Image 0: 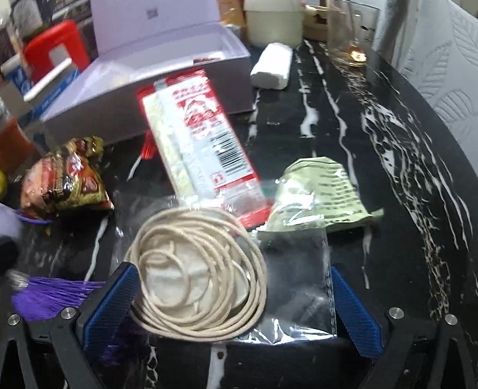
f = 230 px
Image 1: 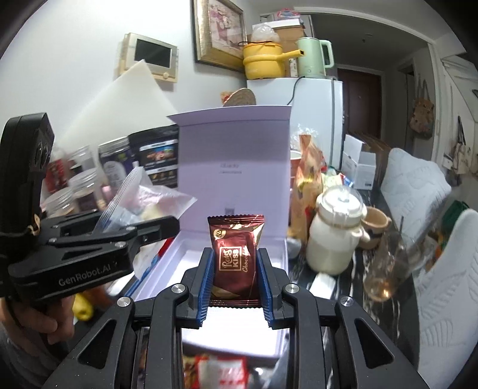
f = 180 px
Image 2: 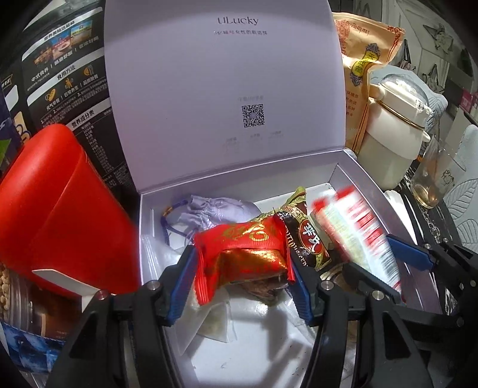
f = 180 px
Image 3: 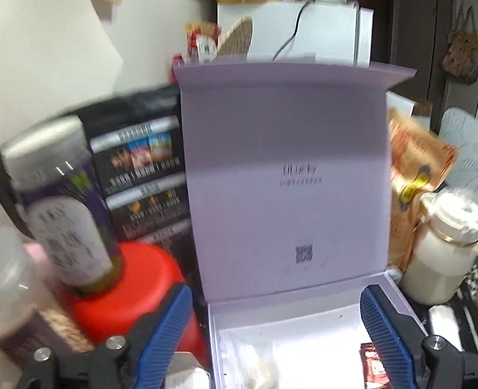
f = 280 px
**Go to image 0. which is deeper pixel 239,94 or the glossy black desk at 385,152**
The more distant is pixel 239,94.

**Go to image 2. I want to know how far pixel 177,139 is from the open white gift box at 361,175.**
It's about 184 millimeters.

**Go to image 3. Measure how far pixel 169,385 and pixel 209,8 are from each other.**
About 1132 millimeters apart.

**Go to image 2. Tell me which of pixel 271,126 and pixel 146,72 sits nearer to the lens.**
Pixel 146,72 is closer to the camera.

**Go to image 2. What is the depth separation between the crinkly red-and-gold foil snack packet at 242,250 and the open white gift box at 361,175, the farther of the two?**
About 73 millimeters.

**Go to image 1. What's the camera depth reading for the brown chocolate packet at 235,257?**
Somewhere near 115 millimeters.

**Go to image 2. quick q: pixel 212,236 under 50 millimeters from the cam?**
No

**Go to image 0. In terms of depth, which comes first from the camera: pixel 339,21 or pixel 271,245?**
I'd say pixel 271,245.

